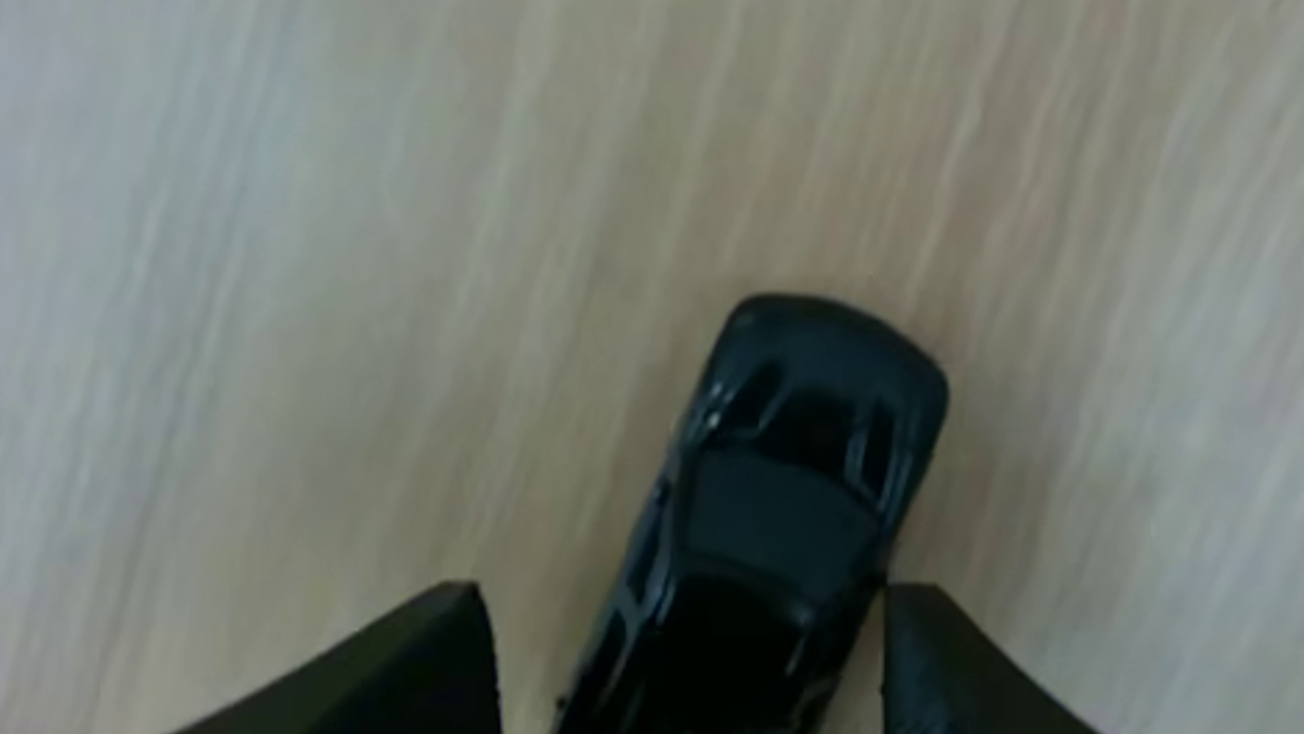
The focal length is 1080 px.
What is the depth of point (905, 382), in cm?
12.3
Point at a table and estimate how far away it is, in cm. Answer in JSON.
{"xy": [1166, 73], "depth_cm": 13.0}
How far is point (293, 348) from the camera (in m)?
0.133
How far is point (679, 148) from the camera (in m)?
0.131
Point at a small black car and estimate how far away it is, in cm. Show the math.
Position in the image: (749, 599)
Endpoints: (630, 553), (853, 647)
Apparent size = √((853 - 630)² + (647 - 553)²) = 242 px
Physical size ≈ 2.8 cm
Depth = focal length × physical size / apparent size = 1080 × 2.8 / 242 = 12.5 cm
